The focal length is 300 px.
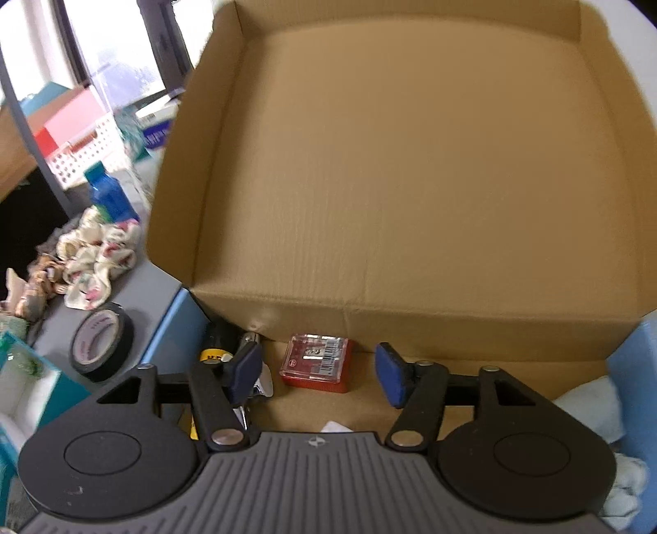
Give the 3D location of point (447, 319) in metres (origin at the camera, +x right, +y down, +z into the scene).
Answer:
(0.072, 0.025, 0.158)

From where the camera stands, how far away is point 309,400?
0.618 feet

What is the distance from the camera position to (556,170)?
143 millimetres

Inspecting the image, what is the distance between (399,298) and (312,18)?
0.809 ft

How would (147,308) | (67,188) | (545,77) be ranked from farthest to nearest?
(67,188) > (147,308) > (545,77)

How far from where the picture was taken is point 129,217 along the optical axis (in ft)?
1.07

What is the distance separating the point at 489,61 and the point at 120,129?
360mm

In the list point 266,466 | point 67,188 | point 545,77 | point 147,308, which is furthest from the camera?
point 67,188

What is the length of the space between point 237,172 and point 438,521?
0.22m

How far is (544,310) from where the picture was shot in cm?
13.9

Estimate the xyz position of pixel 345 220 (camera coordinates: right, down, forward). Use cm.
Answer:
(1.6, -3.2, 17.8)

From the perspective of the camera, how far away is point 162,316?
225 mm

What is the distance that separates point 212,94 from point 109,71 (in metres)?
1.78

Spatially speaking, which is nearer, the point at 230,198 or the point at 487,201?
the point at 487,201

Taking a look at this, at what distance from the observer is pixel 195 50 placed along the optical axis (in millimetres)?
998

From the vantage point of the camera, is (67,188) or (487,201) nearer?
(487,201)

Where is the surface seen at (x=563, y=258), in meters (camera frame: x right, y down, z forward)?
(0.145, -0.009, 0.138)

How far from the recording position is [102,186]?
28.9cm

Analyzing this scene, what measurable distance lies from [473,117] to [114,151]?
0.69 m

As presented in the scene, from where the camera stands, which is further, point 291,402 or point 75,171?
point 75,171

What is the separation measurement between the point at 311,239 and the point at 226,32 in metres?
0.20

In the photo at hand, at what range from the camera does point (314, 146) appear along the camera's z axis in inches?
7.47

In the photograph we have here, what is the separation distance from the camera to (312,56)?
0.655ft
